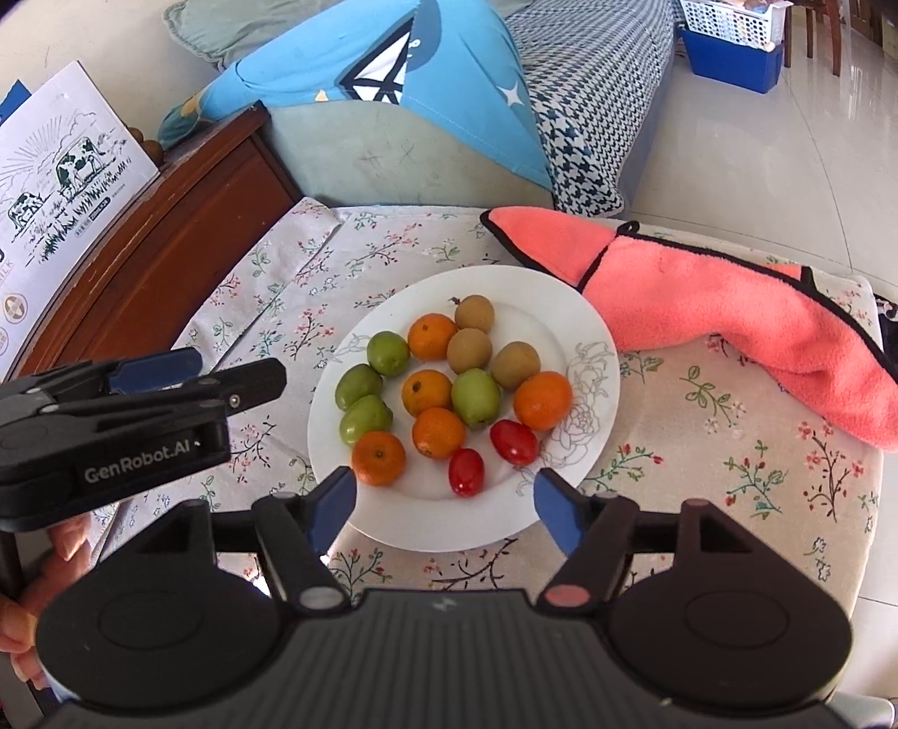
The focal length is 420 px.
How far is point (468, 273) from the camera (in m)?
0.307
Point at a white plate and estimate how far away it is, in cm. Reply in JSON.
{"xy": [419, 515], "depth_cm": 22.0}
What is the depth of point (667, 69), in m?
0.841
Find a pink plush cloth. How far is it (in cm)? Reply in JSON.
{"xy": [656, 294], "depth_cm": 22.1}
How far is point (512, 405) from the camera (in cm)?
24.0
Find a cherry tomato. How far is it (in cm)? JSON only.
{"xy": [466, 464], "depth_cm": 21.6}
